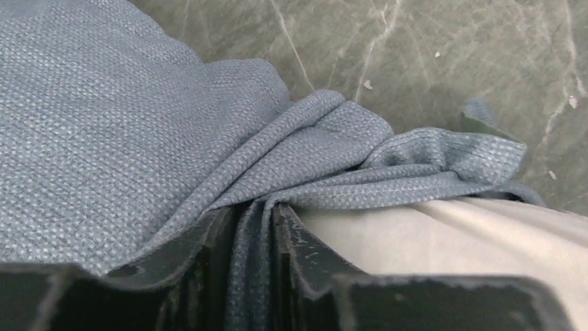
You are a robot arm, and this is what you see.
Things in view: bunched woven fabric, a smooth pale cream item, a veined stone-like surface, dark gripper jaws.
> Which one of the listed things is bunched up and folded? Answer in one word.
Fabric
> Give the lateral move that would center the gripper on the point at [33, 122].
84 mm left
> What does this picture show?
Dark gripper jaws are up close to bunched grey-blue woven fabric, with something smooth and cream-coloured beside it, on a dark grey-green surface with pale veins.
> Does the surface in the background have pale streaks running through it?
Yes, it has pale veins.
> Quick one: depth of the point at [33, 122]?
about 141 mm
